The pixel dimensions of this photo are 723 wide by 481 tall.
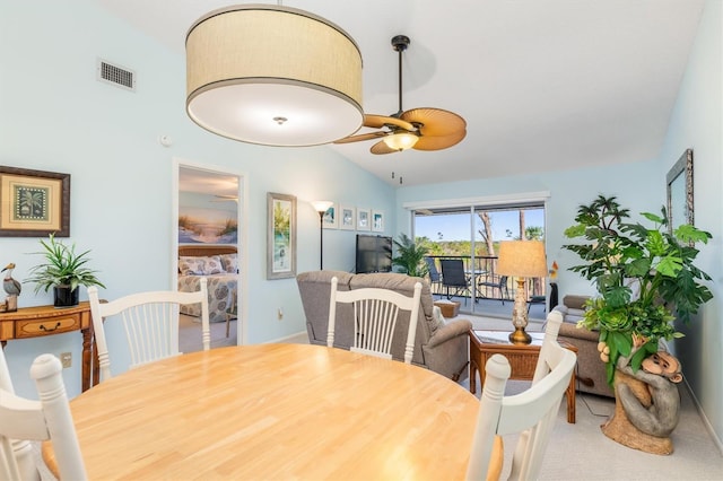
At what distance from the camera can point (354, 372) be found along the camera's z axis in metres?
1.43

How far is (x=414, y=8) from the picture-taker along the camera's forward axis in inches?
109

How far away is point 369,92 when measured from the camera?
13.2 ft

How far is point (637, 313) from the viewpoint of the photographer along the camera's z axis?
2262 millimetres

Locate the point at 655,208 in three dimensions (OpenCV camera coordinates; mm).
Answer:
(4021, -440, 5035)

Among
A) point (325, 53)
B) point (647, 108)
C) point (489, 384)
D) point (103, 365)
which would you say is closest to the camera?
point (489, 384)

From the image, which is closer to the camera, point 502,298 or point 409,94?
point 409,94

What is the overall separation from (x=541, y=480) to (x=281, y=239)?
143 inches

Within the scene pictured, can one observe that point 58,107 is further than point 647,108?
No

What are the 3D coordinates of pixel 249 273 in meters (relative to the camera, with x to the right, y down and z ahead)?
(-1.30, 0.39, 4.28)

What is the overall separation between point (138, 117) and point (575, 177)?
5749 mm

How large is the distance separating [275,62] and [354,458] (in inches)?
38.9

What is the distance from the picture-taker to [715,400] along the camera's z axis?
2.28 meters

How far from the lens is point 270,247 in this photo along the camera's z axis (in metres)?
4.51

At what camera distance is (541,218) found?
6.05 meters

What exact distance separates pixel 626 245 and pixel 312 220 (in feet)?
12.5

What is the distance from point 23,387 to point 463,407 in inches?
129

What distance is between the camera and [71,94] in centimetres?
292

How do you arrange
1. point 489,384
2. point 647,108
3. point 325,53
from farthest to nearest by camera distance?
point 647,108
point 325,53
point 489,384

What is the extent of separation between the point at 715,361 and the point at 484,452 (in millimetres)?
2662

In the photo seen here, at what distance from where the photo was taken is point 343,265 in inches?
232

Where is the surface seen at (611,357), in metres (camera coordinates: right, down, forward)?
(1.58, 0.74, 2.33)

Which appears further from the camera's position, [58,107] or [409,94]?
[409,94]
